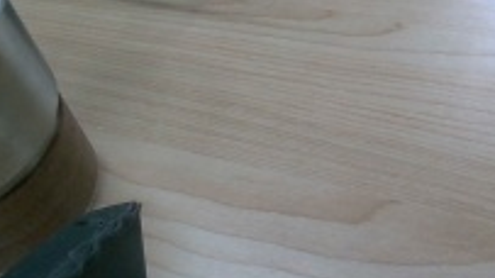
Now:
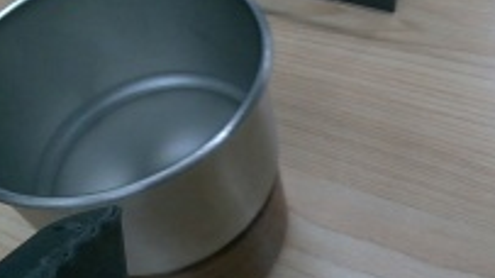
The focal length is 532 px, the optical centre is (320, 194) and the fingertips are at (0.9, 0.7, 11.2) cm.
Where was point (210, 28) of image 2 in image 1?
out of view
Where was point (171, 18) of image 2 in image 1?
out of view
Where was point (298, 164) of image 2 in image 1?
[117, 129]
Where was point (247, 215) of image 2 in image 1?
[19, 158]
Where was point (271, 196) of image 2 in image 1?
[56, 141]
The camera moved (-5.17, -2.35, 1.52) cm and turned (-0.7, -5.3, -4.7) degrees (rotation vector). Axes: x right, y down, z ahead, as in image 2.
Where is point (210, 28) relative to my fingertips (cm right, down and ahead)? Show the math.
Match in image 1: out of view, so can't triangulate
Estimated depth ≈ 15.2 cm
Right of the camera = (x − centre x) × depth ÷ focal length = (210 − 320) × 15.2 ÷ 532 = -3.1 cm
Down from the camera = (y − centre y) × depth ÷ focal length = (28 − 194) × 15.2 ÷ 532 = -4.7 cm
Offset = (right, down, depth) − fingertips = (-3.1, -4.7, 15.2) − (0.9, 0.7, 11.2) = (-4.0, -5.4, 4.0) cm
Would the fingertips close on that exact spot? no
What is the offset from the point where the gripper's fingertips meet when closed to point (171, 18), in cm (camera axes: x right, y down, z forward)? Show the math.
Match in image 1: out of view, so can't triangulate
Estimated depth ≈ 15.5 cm
Right of the camera = (x − centre x) × depth ÷ focal length = (171 − 320) × 15.5 ÷ 532 = -4.3 cm
Down from the camera = (y − centre y) × depth ÷ focal length = (18 − 194) × 15.5 ÷ 532 = -5.1 cm
Offset = (right, down, depth) − fingertips = (-4.3, -5.1, 15.5) − (0.9, 0.7, 11.2) = (-5.2, -5.8, 4.3) cm
Would the fingertips close on that exact spot? no
